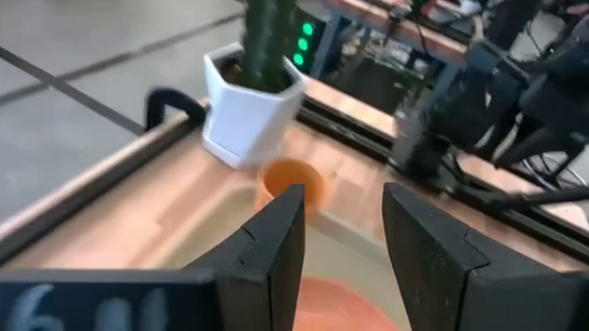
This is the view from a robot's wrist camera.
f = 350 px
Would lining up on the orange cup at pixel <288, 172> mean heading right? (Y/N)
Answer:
N
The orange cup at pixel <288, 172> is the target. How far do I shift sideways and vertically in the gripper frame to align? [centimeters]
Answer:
4.4 left, 12.1 down
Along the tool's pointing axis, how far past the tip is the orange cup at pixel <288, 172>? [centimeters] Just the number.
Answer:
27.6
